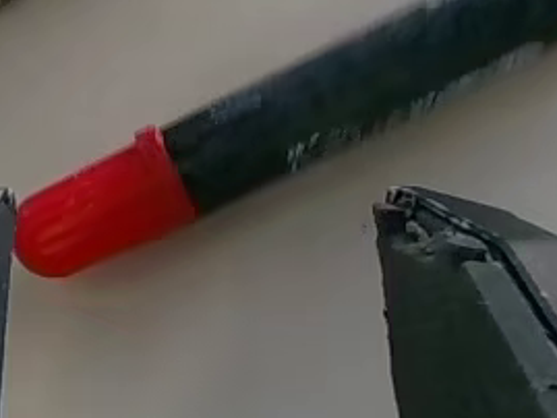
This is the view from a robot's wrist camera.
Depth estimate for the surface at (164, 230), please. Around 141mm
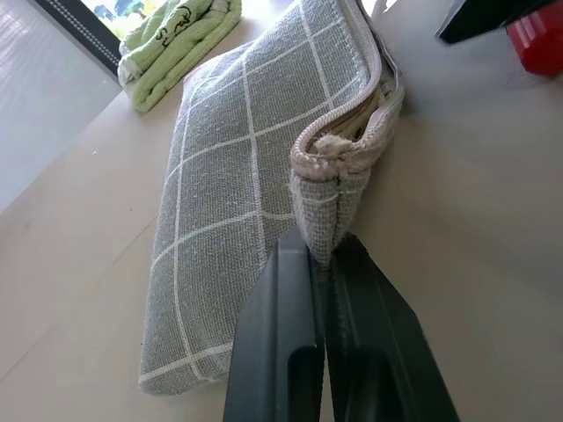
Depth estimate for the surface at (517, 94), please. Around 135mm
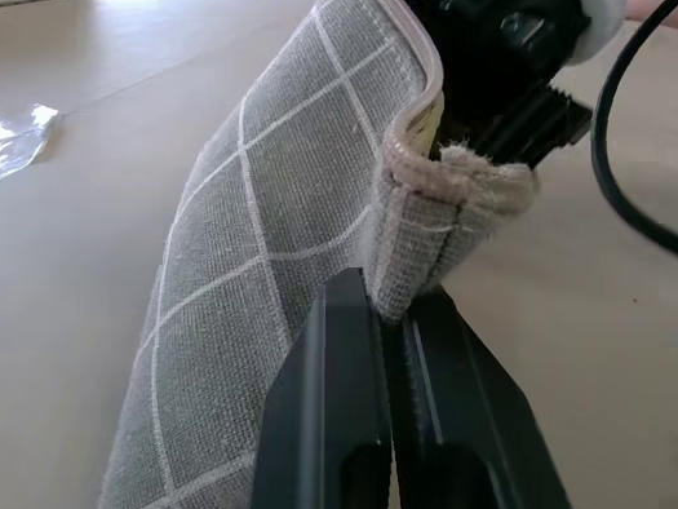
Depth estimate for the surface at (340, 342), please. Around 67mm
